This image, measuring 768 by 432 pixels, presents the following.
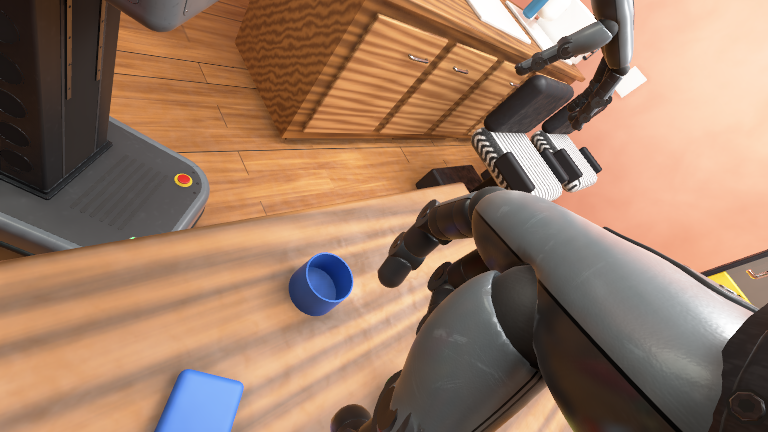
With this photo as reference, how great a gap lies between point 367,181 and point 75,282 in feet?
5.342

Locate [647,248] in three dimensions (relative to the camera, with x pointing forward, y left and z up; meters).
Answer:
(0.081, -0.060, -0.007)

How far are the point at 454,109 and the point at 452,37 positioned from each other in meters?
0.688

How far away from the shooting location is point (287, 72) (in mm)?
1565

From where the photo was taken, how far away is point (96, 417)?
33.6cm

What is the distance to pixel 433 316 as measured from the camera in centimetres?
9.4

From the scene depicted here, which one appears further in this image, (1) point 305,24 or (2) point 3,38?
(1) point 305,24

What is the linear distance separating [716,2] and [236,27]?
10.685 feet

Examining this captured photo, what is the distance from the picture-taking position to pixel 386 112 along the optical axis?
6.172 ft

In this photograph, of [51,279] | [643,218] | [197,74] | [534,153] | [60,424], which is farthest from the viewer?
[643,218]

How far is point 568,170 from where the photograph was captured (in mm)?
2329

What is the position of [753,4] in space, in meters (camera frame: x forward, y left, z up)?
(2.402, -2.499, 1.430)

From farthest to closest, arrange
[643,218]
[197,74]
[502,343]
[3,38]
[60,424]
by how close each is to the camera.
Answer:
[643,218], [197,74], [3,38], [60,424], [502,343]

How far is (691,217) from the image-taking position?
109.94 inches

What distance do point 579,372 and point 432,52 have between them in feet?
5.695

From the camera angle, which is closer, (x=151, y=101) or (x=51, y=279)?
(x=51, y=279)

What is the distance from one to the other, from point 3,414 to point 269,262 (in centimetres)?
28.8

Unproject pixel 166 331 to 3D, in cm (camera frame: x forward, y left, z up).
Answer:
(40.4, 24.8, -13.1)

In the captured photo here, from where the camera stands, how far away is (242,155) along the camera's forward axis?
1555mm

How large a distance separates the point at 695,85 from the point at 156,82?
3510 millimetres

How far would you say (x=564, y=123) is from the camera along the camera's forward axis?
237.3cm

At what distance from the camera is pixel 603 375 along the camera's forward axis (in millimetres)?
56

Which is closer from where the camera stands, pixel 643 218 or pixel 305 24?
pixel 305 24
